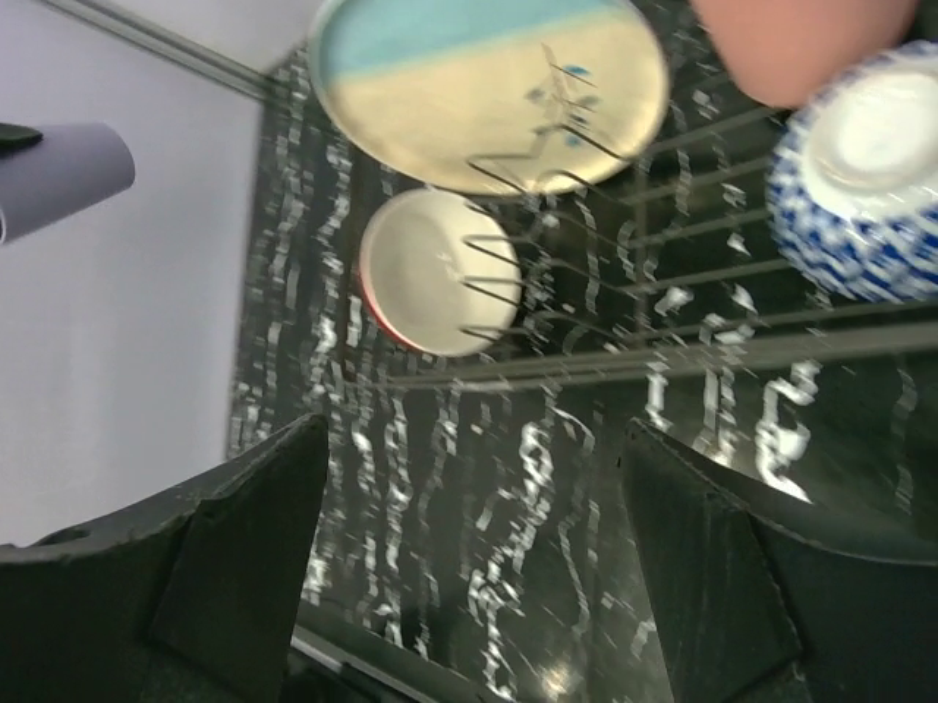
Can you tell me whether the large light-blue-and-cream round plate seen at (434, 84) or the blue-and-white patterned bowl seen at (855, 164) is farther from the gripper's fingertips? the large light-blue-and-cream round plate
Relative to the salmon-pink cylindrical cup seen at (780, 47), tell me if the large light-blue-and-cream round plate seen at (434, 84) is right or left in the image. left
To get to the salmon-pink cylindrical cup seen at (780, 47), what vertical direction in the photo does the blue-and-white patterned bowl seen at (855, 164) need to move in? up
